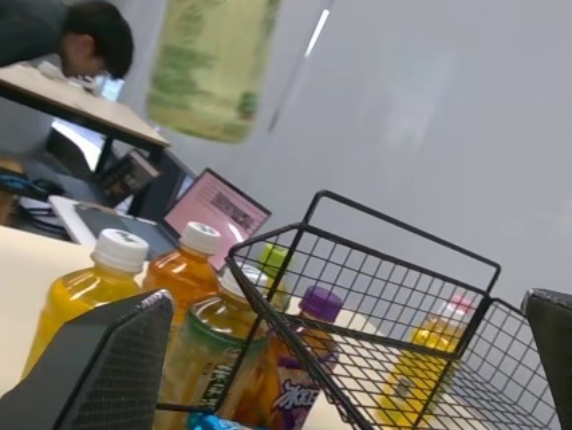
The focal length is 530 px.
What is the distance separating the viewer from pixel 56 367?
0.068 metres

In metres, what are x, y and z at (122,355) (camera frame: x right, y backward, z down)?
(-0.023, -0.075, 0.020)

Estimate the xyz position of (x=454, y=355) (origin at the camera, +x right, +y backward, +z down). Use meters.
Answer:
(0.141, -0.422, 0.117)

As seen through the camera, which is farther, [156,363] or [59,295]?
[59,295]

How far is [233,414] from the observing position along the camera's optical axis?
0.398 m

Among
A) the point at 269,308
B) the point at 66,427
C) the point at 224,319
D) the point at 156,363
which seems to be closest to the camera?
the point at 66,427

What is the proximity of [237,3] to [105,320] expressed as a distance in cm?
21.6

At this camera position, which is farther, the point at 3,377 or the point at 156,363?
the point at 3,377

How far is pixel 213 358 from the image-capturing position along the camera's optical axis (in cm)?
35.5

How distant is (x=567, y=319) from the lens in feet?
0.277

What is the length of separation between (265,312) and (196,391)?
12.6 centimetres

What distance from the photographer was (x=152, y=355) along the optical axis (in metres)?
0.089

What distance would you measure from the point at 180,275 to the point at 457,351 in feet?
0.760

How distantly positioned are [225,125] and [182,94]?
0.085 ft

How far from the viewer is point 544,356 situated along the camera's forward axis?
0.093 metres

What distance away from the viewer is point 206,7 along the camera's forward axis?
259mm

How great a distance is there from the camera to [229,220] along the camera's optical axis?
137.6 centimetres
